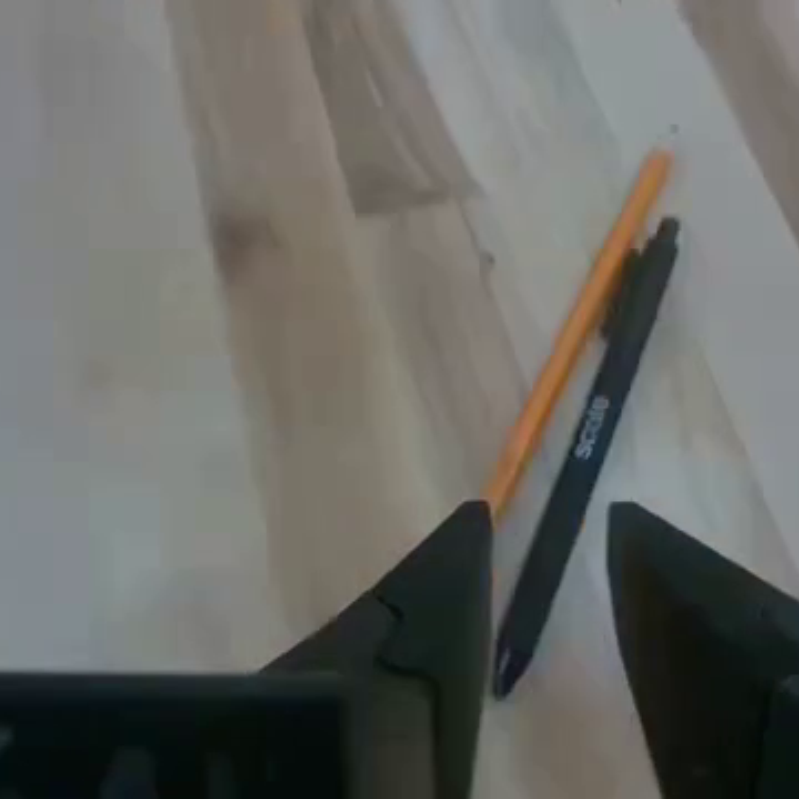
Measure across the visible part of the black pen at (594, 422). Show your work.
Real span ~ 14.5 cm
Endpoints: (500, 697), (666, 217)
Apparent span = sqrt((666 - 500)**2 + (697 - 217)**2) = 508 px
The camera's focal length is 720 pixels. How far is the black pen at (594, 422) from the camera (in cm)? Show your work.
Depth = focal length * real span / apparent span = 720 * 14.5 / 508 = 20.6 cm
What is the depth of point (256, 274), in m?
0.21
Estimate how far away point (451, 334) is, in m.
0.21
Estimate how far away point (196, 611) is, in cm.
18.1
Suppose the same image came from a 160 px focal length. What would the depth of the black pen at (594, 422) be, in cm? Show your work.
Depth = focal length * real span / apparent span = 160 * 14.5 / 508 = 4.6 cm
